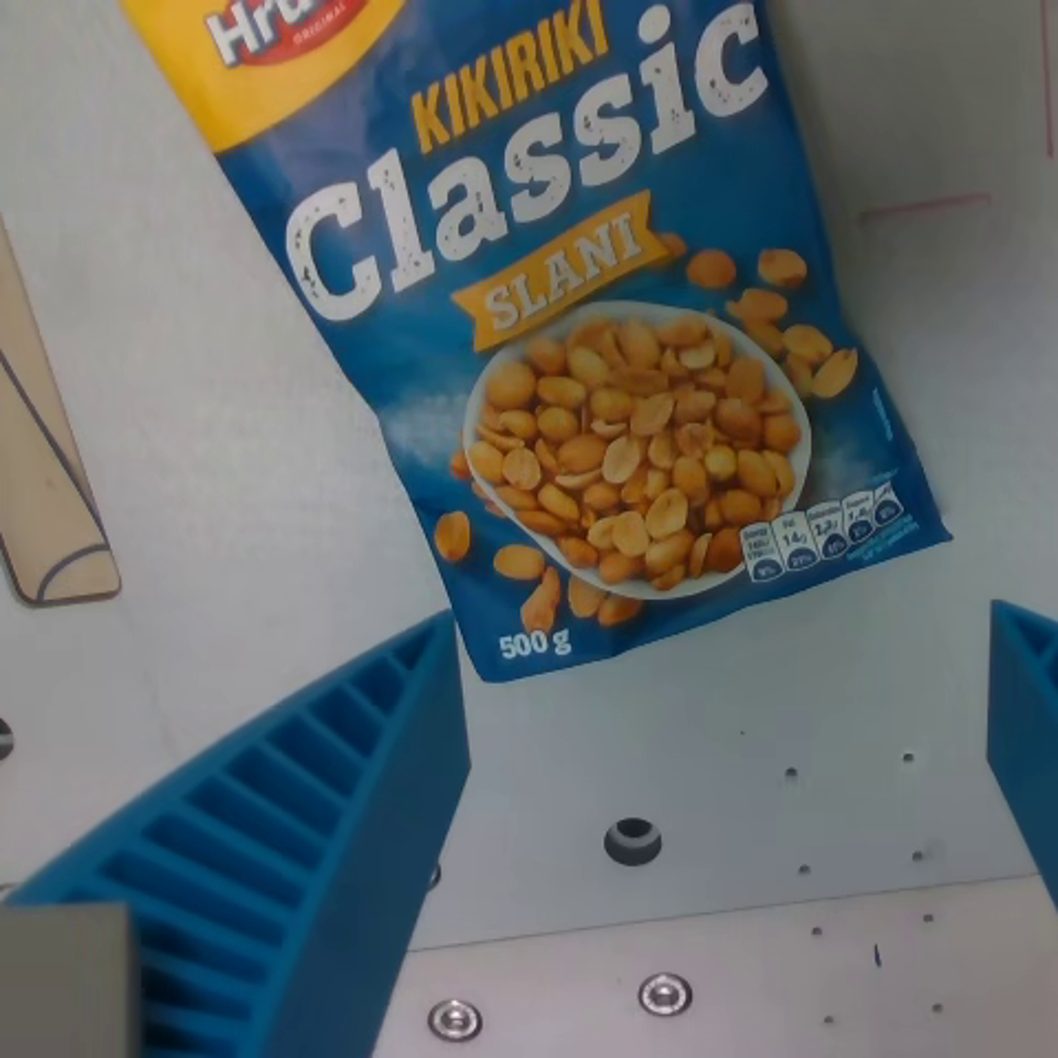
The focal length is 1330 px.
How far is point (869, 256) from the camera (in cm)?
34.6
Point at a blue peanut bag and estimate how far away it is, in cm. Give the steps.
Position in the image: (536, 210)
Opposite edges: (330, 342), (808, 174)
Apparent size = sqrt((808 - 330)^2 + (342 - 174)^2) = 507 px
Actual size ≈ 12.4 cm
Distance from the camera = focal length * actual size / apparent size = 1330 * 12.4 / 507 = 32.5 cm
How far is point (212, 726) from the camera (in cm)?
40.4
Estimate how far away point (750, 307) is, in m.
0.313
